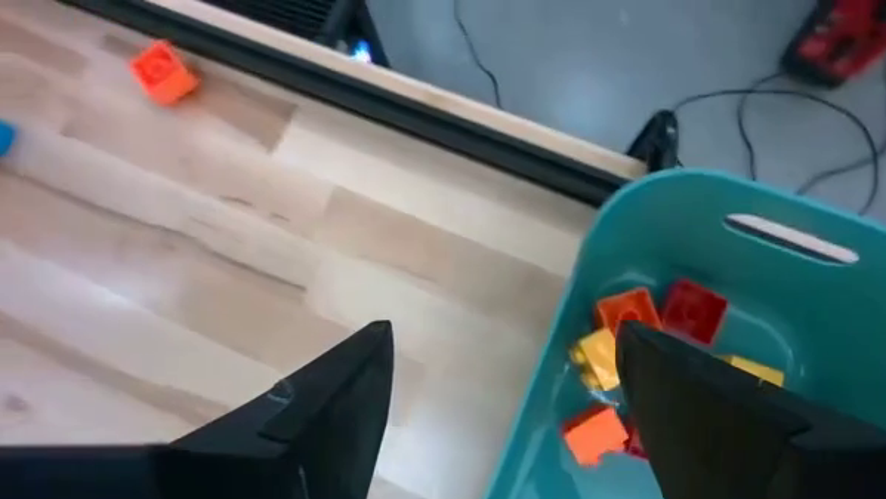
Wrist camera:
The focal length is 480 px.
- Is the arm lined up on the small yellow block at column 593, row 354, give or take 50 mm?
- nope
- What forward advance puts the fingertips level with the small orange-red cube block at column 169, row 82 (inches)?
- 10.7 in
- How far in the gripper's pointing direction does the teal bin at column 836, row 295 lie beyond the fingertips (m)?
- 0.126 m
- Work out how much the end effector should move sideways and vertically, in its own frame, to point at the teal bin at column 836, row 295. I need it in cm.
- 17.4 cm to the right, 4.5 cm down
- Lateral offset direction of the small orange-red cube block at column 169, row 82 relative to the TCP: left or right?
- left
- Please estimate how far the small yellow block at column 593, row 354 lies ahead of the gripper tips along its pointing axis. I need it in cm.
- 14.5 cm
